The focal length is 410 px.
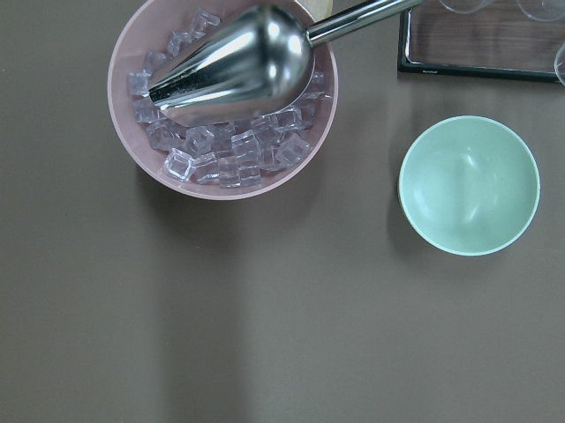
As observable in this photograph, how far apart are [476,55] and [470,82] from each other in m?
0.03

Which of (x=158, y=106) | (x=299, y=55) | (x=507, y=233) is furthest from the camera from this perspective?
(x=507, y=233)

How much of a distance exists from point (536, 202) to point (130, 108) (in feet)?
1.29

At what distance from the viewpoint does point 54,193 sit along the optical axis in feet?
1.45

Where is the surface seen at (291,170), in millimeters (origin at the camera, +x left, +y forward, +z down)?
(-7, 366, -36)

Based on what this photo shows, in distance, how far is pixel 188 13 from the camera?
0.39 m

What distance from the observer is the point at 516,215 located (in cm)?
40.3

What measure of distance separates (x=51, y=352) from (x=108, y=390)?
0.242ft

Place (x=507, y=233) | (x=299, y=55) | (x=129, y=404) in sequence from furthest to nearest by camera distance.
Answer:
1. (x=129, y=404)
2. (x=507, y=233)
3. (x=299, y=55)

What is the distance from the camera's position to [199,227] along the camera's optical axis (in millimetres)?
442

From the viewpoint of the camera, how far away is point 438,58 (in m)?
0.44

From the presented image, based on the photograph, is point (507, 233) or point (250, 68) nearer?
point (250, 68)

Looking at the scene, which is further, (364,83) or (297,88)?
(364,83)

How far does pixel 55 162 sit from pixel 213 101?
0.700ft

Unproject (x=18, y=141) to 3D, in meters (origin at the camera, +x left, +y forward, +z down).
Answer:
(0.290, 0.445, -0.075)

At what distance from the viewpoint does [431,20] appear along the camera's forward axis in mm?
446

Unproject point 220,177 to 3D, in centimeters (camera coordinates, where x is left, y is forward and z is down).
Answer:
(6.1, 39.2, -3.1)

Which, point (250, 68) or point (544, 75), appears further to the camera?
point (544, 75)

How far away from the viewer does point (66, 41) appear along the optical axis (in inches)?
17.70

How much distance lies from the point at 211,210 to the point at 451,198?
0.26 m

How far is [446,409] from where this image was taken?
43.4cm

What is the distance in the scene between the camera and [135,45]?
14.41 inches

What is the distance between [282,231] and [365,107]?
0.534 feet
